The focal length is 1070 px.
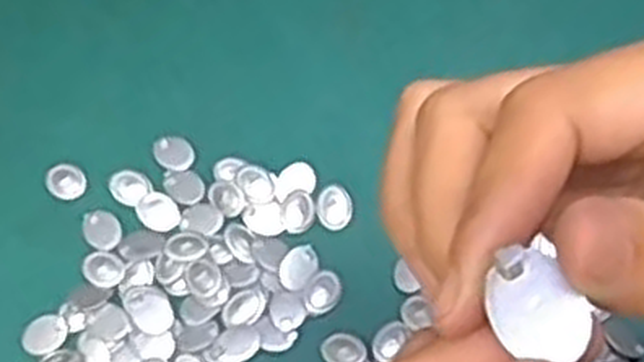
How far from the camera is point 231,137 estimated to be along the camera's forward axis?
468mm

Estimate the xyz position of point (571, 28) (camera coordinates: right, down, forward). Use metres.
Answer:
(0.115, -0.070, 0.483)

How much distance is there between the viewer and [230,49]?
489mm

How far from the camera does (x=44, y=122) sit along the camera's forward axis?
478 mm

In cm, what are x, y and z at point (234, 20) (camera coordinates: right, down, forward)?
(-4.0, -7.5, 49.7)

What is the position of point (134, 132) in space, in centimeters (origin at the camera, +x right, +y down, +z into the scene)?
(-8.2, -2.2, 47.3)

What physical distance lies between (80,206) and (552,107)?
322mm

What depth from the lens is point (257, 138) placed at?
1.533ft

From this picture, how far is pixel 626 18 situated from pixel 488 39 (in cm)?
6.6

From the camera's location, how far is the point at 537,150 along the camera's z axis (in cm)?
17.2

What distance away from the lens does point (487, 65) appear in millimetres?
480

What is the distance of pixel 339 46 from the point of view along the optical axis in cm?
48.7

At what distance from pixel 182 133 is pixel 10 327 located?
0.106 m

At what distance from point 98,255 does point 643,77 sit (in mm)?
312

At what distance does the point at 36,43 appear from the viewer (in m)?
0.492

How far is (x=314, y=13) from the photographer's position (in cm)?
49.5
